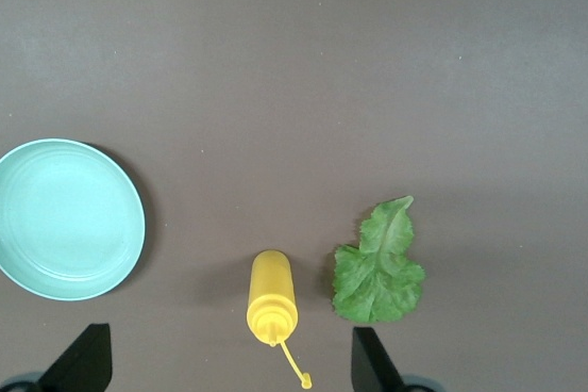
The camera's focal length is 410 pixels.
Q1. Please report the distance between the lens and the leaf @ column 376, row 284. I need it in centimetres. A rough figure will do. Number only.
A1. 51

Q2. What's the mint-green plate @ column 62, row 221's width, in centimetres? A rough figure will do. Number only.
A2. 20

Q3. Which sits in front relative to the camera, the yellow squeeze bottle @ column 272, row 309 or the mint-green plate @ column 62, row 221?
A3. yellow squeeze bottle

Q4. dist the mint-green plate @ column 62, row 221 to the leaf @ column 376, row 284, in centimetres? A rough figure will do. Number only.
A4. 40

